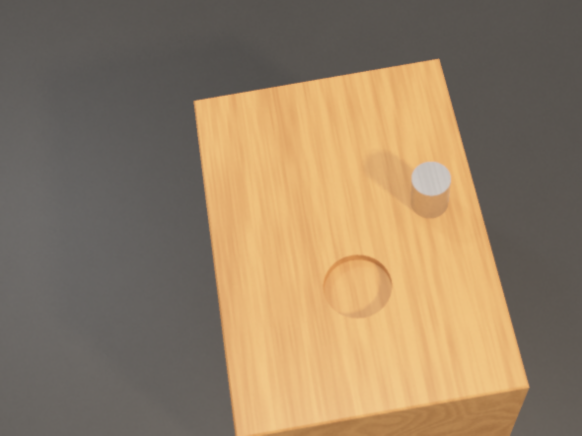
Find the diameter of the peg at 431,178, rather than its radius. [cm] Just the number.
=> 1
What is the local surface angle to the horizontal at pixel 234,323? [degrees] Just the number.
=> 0
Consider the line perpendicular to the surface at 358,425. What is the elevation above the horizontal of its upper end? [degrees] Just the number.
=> 0
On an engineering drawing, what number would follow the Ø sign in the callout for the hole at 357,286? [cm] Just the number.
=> 2
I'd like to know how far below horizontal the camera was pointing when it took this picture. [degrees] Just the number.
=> 62
